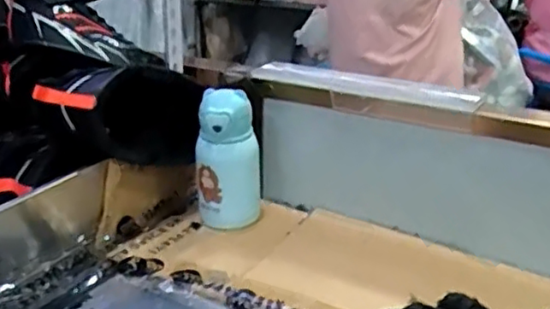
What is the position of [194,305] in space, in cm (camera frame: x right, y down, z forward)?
(-8.2, 15.4, 67.0)

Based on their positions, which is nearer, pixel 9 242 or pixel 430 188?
pixel 9 242

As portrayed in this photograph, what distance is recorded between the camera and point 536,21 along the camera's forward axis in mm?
1976

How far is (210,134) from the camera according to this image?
76.0cm

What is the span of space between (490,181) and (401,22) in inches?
35.10

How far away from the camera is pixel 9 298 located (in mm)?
675

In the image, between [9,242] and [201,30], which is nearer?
[9,242]

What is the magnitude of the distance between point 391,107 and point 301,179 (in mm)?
155

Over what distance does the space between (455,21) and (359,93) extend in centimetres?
87.8

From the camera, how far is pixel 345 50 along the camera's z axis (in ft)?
5.355

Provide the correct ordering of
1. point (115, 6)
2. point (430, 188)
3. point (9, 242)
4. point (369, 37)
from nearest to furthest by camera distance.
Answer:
point (9, 242)
point (430, 188)
point (369, 37)
point (115, 6)

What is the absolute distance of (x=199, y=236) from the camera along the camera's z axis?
795mm

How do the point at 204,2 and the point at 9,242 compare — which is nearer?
the point at 9,242

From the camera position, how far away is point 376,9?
61.09 inches

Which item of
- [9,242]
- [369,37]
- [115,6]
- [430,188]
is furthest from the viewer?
[115,6]

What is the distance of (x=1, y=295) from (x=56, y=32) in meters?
0.303

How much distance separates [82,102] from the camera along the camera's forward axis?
0.706m

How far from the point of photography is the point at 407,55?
1543 mm

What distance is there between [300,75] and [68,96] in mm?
280

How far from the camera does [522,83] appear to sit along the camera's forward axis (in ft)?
5.669

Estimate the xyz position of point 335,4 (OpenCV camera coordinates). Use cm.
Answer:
(15.8, -39.1, 167.8)

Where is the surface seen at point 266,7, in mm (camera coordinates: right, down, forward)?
(-31, -538, 2344)

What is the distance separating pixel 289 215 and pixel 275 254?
3.61 inches
